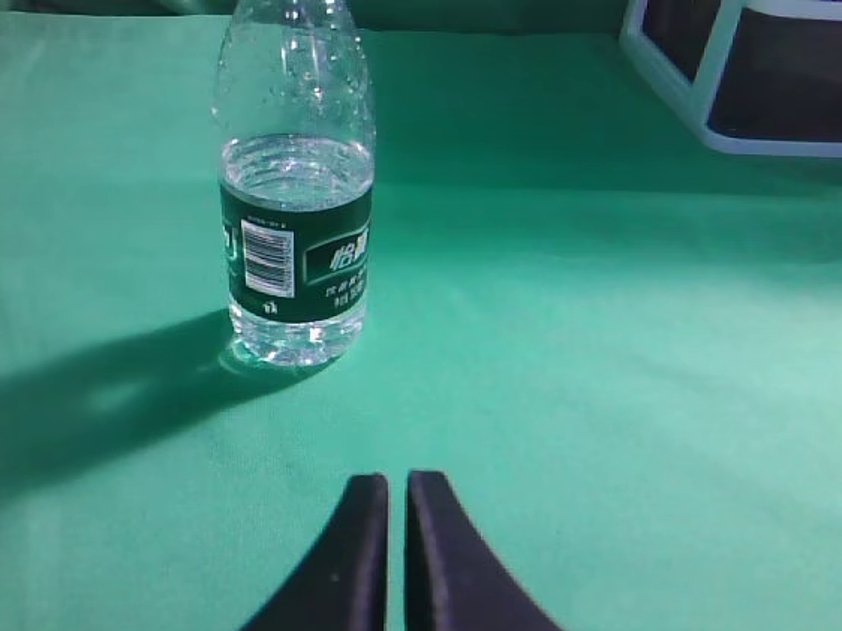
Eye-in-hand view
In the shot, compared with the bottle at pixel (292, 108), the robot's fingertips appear lower.
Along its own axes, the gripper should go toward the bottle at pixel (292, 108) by 3.6 centimetres to the left and 5.4 centimetres up.
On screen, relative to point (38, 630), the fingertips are higher.
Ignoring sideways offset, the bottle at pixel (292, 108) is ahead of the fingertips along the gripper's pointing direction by 16.7 centimetres.
